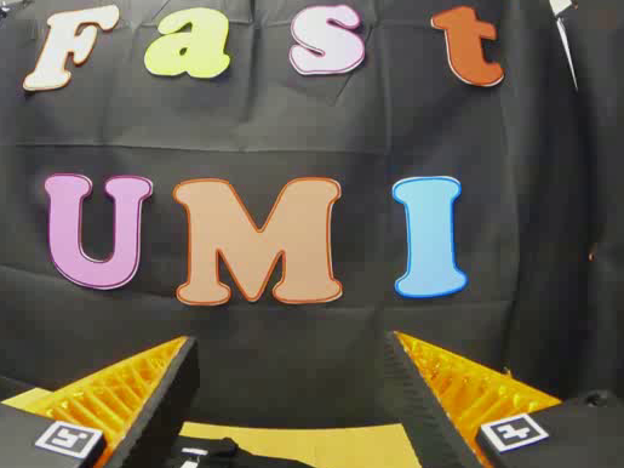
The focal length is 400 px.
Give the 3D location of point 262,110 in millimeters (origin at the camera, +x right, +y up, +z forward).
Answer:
(-120, 348, 945)

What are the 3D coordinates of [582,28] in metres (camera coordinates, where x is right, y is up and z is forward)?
(0.921, 0.717, 0.922)

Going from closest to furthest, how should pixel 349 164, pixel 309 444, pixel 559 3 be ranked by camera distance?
pixel 309 444 < pixel 349 164 < pixel 559 3

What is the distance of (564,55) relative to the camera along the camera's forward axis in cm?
102.6

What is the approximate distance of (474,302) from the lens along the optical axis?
0.927 meters

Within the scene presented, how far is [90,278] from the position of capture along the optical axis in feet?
2.726

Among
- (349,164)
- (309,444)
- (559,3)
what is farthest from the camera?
(559,3)

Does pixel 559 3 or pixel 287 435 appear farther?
pixel 559 3

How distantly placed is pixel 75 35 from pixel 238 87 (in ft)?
1.802

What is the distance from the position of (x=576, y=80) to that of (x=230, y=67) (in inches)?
42.89

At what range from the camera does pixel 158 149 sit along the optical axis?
89.5 cm

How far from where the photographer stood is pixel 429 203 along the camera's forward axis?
94.5 cm

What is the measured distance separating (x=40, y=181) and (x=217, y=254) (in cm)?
49.6

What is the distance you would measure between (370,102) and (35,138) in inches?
34.68

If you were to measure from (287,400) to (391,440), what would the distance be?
26.8cm

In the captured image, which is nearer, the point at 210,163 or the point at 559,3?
the point at 210,163

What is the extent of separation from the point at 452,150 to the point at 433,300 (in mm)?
425

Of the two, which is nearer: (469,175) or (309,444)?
(309,444)

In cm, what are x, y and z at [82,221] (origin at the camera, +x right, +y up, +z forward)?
(-54.1, 2.4, 83.9)

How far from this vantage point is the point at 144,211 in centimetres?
88.0

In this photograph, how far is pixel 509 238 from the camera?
3.101 feet

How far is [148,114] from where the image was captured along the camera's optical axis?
899 millimetres

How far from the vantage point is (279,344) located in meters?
0.883
